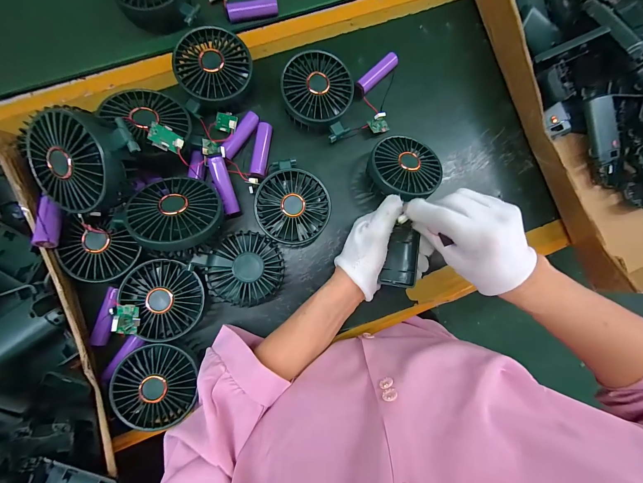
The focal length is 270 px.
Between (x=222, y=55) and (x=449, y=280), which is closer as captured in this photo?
(x=222, y=55)

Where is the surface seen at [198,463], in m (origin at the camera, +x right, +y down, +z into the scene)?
(-0.107, 0.193, 0.235)

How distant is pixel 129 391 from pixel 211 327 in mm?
99

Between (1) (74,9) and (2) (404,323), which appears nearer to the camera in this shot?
(2) (404,323)

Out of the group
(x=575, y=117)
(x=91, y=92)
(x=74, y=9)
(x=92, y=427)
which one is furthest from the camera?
(x=74, y=9)

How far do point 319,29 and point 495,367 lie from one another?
451 mm

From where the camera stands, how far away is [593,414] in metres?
0.20

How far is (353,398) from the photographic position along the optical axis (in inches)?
9.37

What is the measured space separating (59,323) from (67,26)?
65.7cm

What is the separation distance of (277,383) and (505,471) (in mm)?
188

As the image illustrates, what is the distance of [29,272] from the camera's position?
28.3 cm

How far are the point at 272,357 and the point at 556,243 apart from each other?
42.5 cm

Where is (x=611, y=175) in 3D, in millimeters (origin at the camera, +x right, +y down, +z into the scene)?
(423, -96, 394)

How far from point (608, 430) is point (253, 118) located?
1.423 ft

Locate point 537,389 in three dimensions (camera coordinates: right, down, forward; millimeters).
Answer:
(182, 124, 227)

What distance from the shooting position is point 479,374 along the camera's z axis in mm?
237

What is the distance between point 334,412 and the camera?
9.04 inches

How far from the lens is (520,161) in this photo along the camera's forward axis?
392 mm

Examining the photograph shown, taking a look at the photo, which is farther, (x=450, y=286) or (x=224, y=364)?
(x=450, y=286)

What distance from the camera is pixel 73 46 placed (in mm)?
589

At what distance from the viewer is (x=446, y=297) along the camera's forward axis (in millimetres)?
366

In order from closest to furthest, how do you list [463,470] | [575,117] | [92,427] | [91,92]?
[463,470] → [92,427] → [91,92] → [575,117]

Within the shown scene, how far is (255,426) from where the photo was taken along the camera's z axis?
0.25 m
